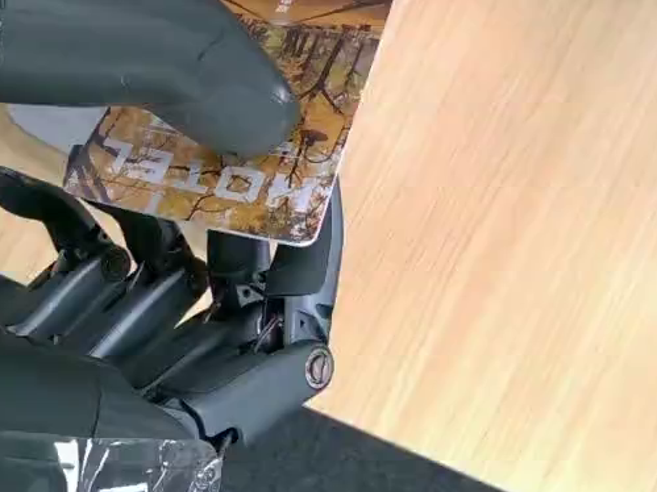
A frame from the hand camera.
Estimate the camera's range to the spot at (612, 370).
a. 17 inches
b. 8 inches
Answer: a
Am I right that the spot at (427, 305) is closer to the camera than the spot at (21, 159), or not?
a. Yes
b. No
Answer: b
What depth does the camera see the spot at (640, 33) at?
a. 9 inches
b. 15 inches
Answer: b
What's the spatial distance between the spot at (61, 133) and the spot at (357, 257)?
a. 37 inches
b. 6 inches
c. 12 inches
d. 21 inches
Answer: b
